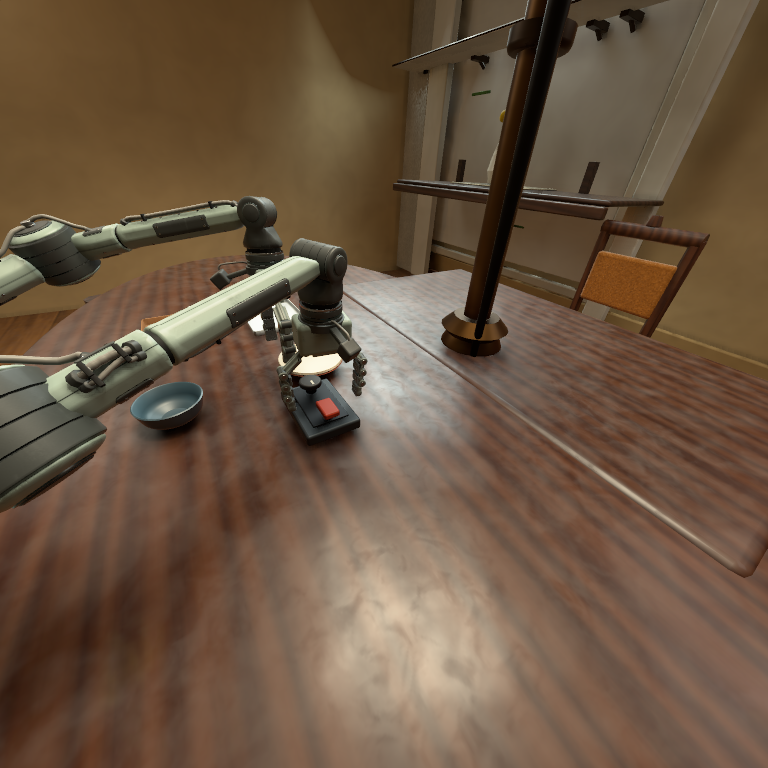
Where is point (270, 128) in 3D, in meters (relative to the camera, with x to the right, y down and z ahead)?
(-1.052, -2.368, 2.865)

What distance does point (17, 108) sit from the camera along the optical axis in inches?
82.98

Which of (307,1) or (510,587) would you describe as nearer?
(510,587)

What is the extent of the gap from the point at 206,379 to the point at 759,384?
131.1cm

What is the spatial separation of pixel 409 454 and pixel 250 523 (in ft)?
0.842

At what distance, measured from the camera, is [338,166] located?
3.323 meters

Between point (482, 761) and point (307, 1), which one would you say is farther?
point (307, 1)

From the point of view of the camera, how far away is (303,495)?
0.451 meters

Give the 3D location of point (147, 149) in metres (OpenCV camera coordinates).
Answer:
(-1.930, -1.914, 2.522)

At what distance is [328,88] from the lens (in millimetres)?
2941

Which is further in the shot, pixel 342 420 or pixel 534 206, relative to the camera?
pixel 534 206

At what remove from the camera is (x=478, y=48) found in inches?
95.67

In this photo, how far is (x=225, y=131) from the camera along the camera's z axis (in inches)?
106.84

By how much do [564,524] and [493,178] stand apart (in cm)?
66.5

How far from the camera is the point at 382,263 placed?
13.796 ft

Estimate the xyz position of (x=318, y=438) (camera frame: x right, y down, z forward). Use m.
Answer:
(-0.109, 0.091, 0.515)

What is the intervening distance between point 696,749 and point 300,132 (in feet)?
13.213

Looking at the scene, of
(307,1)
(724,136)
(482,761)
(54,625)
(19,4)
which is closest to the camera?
(482,761)

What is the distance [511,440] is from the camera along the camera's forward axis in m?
0.565

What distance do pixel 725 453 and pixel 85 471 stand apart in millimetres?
1071

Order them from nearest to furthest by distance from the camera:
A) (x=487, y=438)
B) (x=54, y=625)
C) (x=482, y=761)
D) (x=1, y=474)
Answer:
1. (x=1, y=474)
2. (x=482, y=761)
3. (x=54, y=625)
4. (x=487, y=438)

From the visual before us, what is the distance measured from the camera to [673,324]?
2165mm

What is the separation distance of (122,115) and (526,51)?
3.254 metres
